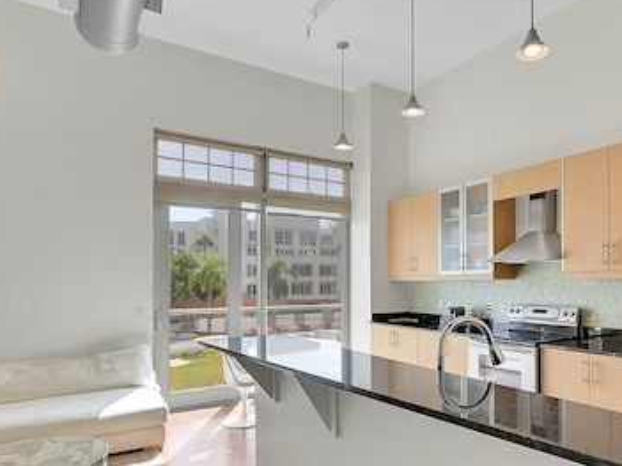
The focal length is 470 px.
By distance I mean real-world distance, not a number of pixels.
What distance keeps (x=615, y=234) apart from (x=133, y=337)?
4.16 m

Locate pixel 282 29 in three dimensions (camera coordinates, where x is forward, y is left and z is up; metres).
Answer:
(4.54, 0.20, 1.80)

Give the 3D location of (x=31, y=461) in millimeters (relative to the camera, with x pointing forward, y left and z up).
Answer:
(2492, 1356, -1143)

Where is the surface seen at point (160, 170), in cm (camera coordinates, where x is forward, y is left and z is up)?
(497, 140, 57)

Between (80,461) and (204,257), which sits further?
(204,257)

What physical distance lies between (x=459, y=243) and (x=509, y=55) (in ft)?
5.94

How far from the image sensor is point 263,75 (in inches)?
212

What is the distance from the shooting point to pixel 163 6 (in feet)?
14.1

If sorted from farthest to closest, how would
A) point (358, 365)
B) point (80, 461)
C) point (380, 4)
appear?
point (380, 4), point (80, 461), point (358, 365)

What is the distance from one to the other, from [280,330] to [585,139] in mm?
3584

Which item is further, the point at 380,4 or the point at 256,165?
the point at 256,165

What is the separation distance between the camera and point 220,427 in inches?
168

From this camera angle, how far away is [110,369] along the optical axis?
4.23 metres

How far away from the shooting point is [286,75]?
549 centimetres

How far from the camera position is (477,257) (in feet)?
13.9

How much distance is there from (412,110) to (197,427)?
328 cm

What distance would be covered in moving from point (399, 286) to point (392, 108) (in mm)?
2077

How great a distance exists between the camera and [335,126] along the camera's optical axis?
225 inches

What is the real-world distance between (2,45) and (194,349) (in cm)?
304

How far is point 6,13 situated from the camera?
14.8 feet

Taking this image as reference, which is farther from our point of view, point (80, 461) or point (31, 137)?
point (31, 137)

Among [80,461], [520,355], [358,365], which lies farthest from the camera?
[520,355]

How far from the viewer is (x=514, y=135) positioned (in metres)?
4.28
